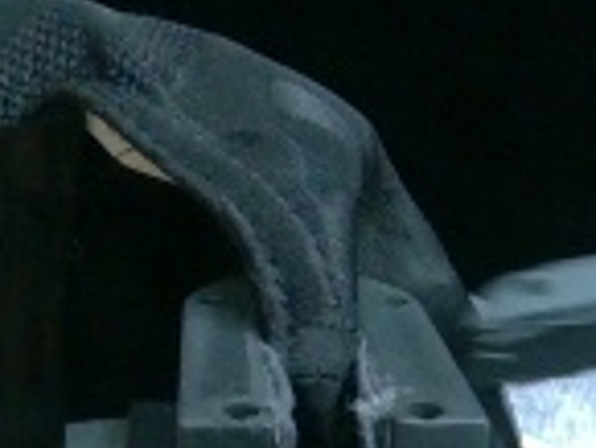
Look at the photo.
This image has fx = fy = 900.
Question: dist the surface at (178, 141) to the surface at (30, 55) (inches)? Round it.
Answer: 1 in

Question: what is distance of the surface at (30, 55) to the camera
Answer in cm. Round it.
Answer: 12 cm

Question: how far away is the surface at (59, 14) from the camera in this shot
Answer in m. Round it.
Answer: 0.12 m

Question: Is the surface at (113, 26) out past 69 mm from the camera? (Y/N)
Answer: Y

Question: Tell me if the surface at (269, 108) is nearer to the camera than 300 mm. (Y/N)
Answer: Y

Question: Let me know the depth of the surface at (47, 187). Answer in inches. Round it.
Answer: 5 in

